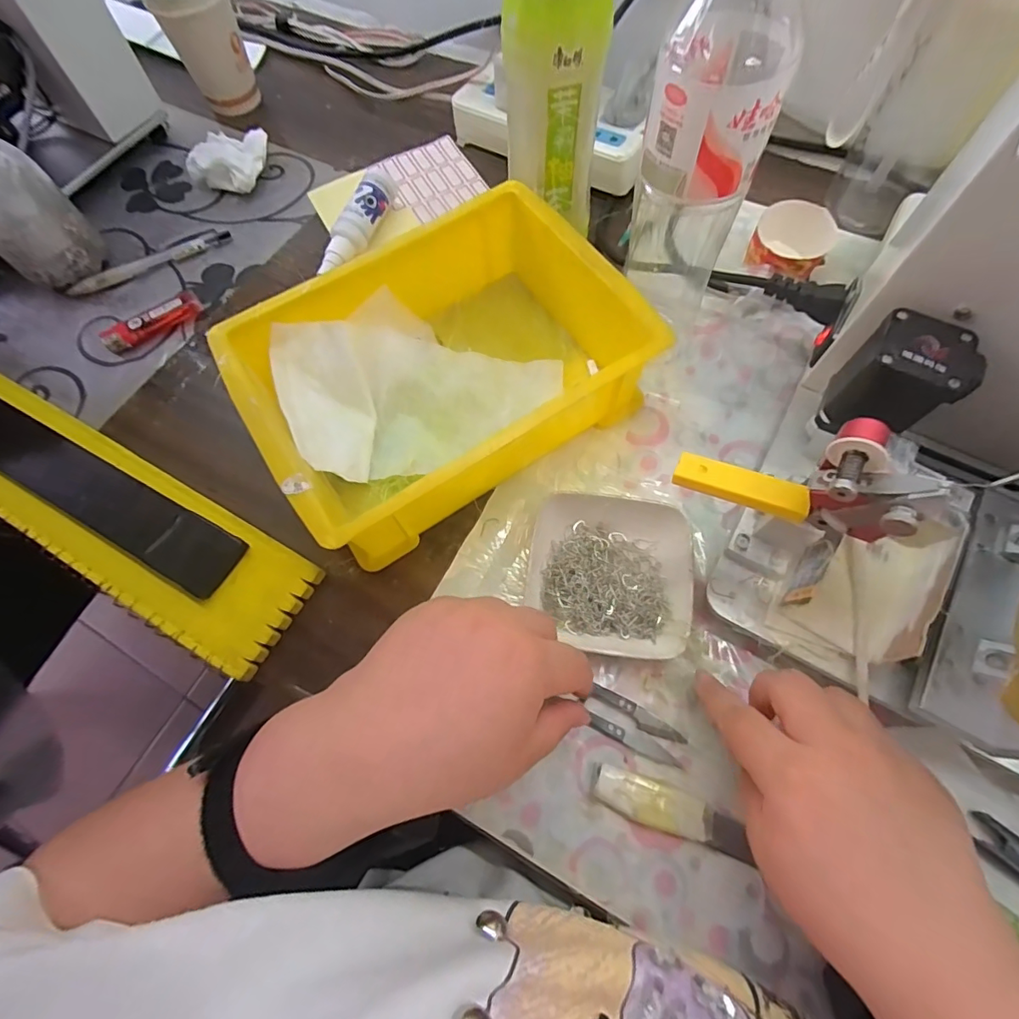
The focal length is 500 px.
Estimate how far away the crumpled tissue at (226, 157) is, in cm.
46.2
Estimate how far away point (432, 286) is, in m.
0.303
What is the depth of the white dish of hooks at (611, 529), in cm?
31.1
